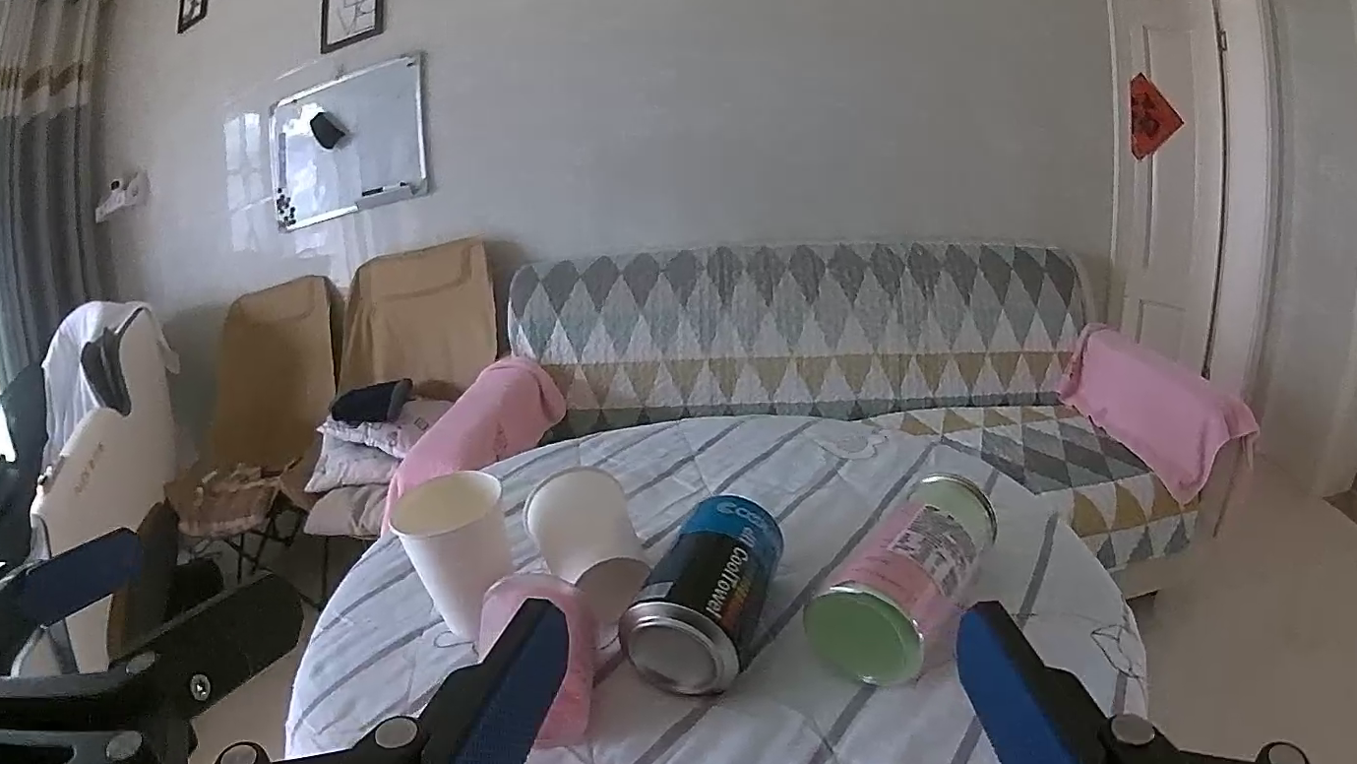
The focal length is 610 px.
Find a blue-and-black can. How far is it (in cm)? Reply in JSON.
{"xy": [691, 623], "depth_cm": 28.1}
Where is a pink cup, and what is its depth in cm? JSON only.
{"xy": [565, 722], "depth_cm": 25.8}
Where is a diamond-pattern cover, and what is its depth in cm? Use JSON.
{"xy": [822, 330], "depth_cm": 150.9}
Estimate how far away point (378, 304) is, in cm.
147.8
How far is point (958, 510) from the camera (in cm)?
34.5
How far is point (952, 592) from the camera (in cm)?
30.6
